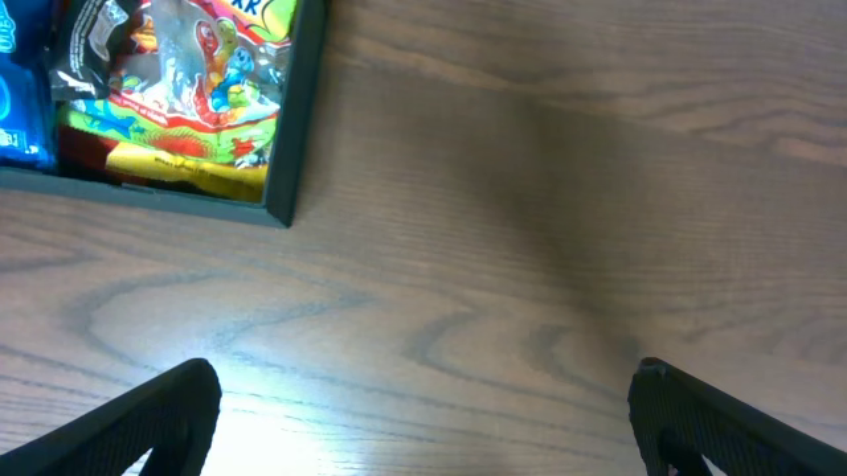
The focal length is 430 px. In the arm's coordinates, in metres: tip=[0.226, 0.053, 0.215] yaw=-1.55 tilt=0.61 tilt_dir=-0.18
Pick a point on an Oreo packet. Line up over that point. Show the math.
Oreo packet: at (93, 35)
Spot straight below the gripper: (378, 333)
Gap right in the picture ≈ -0.177 m
Gap up in the picture ≈ 0.178 m
Picture right, in the arm's axes = (cos(yaw), sin(yaw)) = (cos(-1.55), sin(-1.55)) = (0.021, -1.000)
Picture up, in the arm's axes = (-sin(yaw), cos(yaw)) = (1.000, 0.021)
Move = gap right × picture right + gap up × picture up = -0.177 × (0.021, -1.000) + 0.178 × (1.000, 0.021) = (0.174, 0.181) m
Goal = tip + move = (0.226, 0.053) + (0.174, 0.181) = (0.400, 0.234) m
Distance to move = √(0.174² + 0.181²) = 0.251 m
Lined up before moving (within 0.02 m)? 0.251 ≥ 0.02, so no
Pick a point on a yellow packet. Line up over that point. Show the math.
Yellow packet: at (236, 184)
Spot straight below the gripper: (378, 333)
Gap right in the picture ≈ -0.101 m
Gap up in the picture ≈ 0.101 m
Picture right, in the arm's axes = (cos(yaw), sin(yaw)) = (cos(-1.55), sin(-1.55)) = (0.021, -1.000)
Picture up, in the arm's axes = (-sin(yaw), cos(yaw)) = (1.000, 0.021)
Move = gap right × picture right + gap up × picture up = -0.101 × (0.021, -1.000) + 0.101 × (1.000, 0.021) = (0.099, 0.103) m
Goal = tip + move = (0.226, 0.053) + (0.099, 0.103) = (0.325, 0.156) m
Distance to move = √(0.099² + 0.103²) = 0.143 m
Lined up before moving (within 0.02 m)? 0.143 ≥ 0.02, so no
